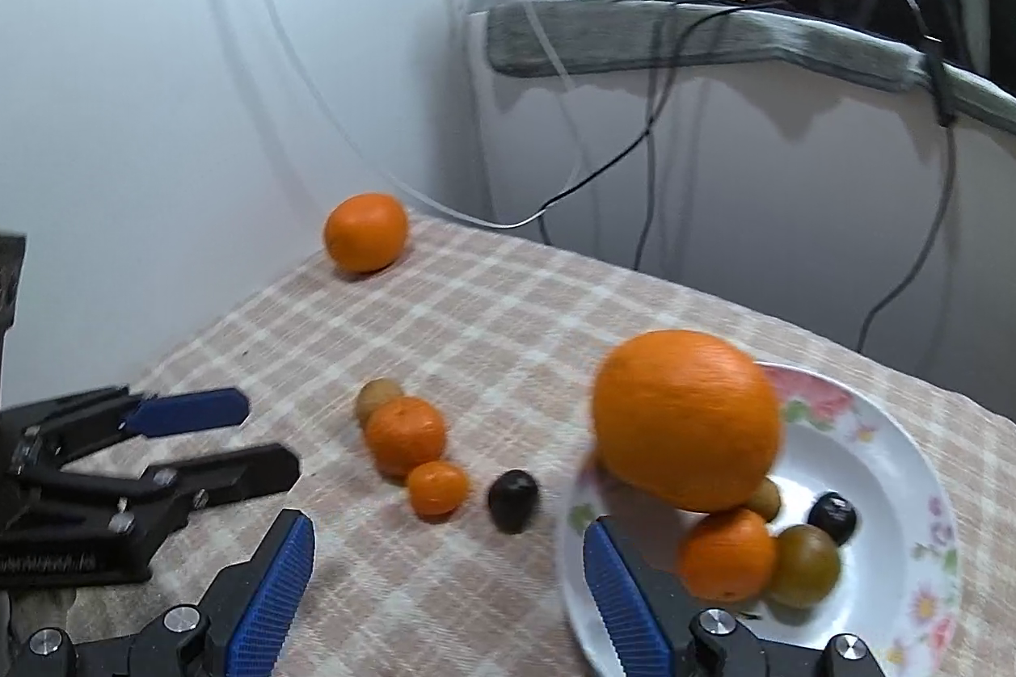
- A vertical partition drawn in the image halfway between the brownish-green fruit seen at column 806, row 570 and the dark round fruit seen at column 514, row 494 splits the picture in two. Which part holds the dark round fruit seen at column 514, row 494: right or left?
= left
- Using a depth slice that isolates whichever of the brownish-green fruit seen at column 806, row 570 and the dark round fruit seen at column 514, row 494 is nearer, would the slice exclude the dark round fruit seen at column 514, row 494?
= yes
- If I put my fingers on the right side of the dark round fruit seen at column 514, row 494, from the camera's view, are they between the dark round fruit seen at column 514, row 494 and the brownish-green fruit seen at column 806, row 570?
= yes
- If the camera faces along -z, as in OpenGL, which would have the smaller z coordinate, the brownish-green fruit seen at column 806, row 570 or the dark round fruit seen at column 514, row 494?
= the dark round fruit
